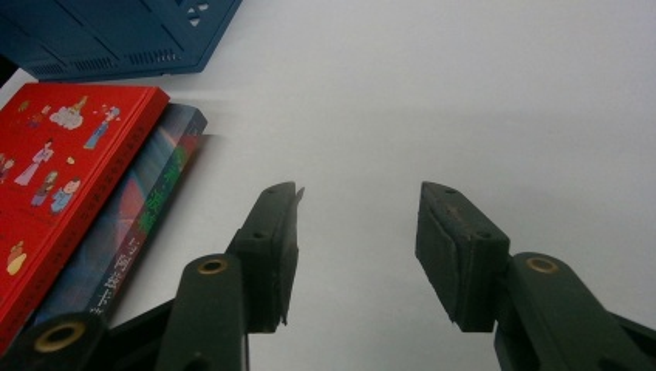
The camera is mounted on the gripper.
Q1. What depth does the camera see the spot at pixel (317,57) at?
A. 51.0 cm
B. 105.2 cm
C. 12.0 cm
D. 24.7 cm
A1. D.

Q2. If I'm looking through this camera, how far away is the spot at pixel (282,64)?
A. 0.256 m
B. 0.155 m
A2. A.

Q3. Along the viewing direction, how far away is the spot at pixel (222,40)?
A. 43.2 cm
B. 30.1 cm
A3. B.

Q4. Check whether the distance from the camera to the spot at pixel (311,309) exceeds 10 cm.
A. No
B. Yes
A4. B.

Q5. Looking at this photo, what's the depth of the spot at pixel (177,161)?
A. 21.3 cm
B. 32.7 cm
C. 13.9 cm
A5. A.

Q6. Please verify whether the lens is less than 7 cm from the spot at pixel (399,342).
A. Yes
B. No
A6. B.

